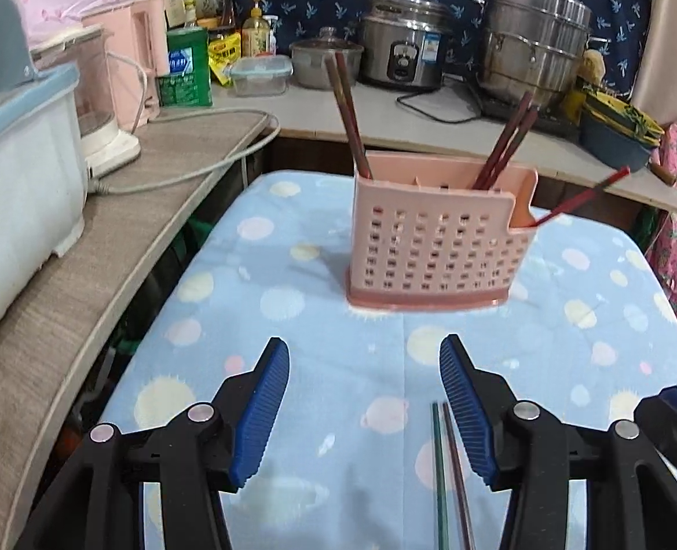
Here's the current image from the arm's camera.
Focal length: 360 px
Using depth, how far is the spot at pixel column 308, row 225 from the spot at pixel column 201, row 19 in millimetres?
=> 862 millimetres.
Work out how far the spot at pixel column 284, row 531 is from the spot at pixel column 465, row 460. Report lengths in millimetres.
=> 155 millimetres.
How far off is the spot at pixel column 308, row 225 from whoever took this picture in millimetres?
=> 464 millimetres.
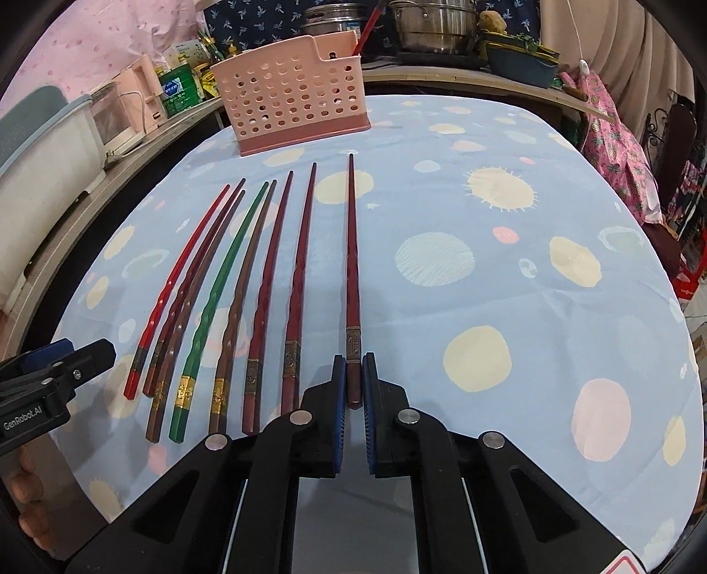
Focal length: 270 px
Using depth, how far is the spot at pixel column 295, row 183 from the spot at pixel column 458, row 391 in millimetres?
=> 225 millimetres.
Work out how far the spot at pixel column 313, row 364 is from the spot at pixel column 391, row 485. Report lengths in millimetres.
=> 70 millimetres.
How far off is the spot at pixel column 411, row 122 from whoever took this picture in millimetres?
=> 311 millimetres.
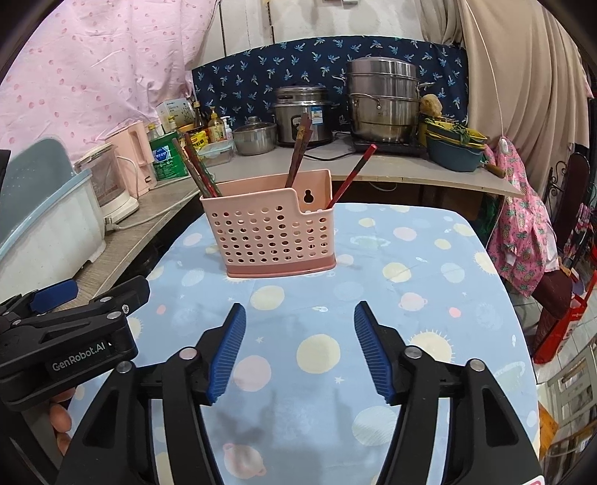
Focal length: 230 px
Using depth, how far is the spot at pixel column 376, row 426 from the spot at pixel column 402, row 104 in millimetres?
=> 850 millimetres.
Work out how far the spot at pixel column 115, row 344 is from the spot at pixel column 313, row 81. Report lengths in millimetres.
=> 1198 millimetres.
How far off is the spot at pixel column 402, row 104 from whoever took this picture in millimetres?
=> 616 millimetres.
